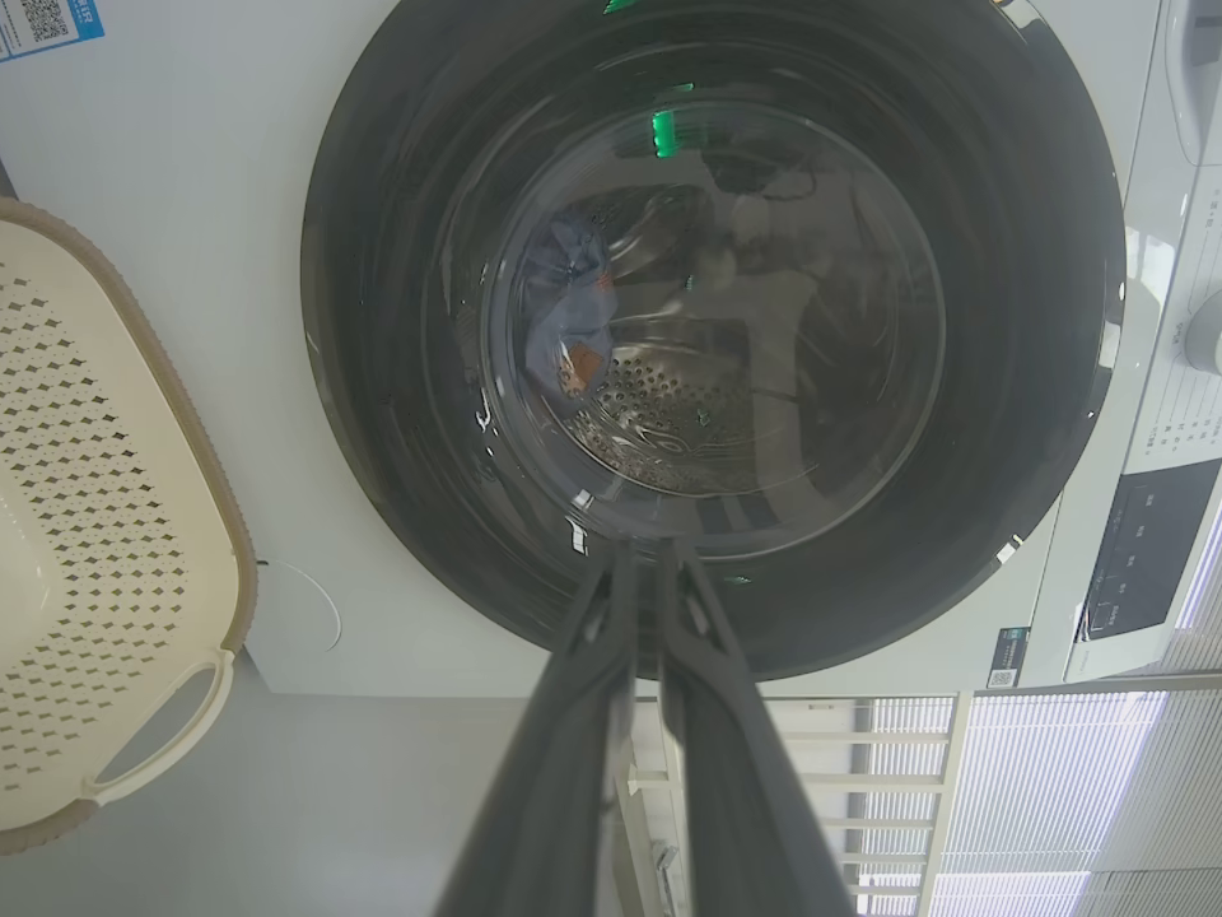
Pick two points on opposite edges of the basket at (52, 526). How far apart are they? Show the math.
Physical size: about 29.7 cm
Endpoints: (52, 217), (52, 838)
Apparent size = 838 - 217 = 621 px
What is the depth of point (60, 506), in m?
0.376
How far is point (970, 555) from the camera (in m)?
0.386
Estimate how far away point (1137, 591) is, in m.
0.434
